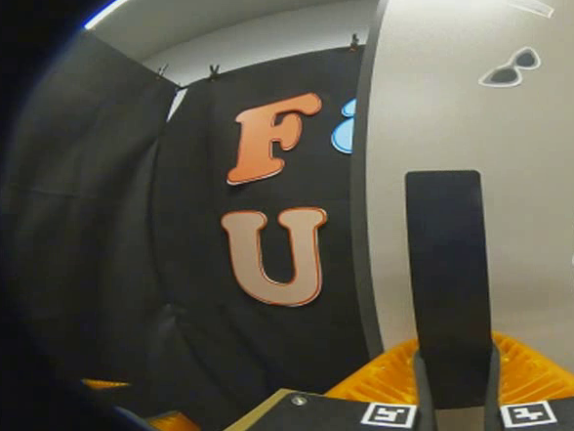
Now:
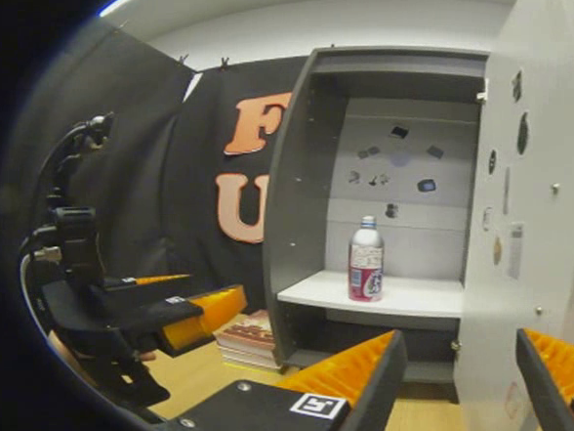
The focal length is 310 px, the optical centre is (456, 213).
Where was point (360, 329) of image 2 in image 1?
hidden
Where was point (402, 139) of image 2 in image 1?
hidden
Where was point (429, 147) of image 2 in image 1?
hidden
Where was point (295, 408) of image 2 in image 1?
on the gripper
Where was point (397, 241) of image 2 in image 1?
hidden
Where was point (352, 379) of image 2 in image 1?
on the gripper
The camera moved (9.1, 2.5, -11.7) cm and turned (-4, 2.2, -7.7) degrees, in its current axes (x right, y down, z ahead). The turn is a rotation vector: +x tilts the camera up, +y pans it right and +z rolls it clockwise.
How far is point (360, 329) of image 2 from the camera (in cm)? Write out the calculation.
Match in image 1: hidden, so can't triangulate
Depth: about 86.3 cm
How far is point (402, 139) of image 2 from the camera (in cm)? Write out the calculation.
Match in image 1: hidden, so can't triangulate
Depth: about 85.7 cm
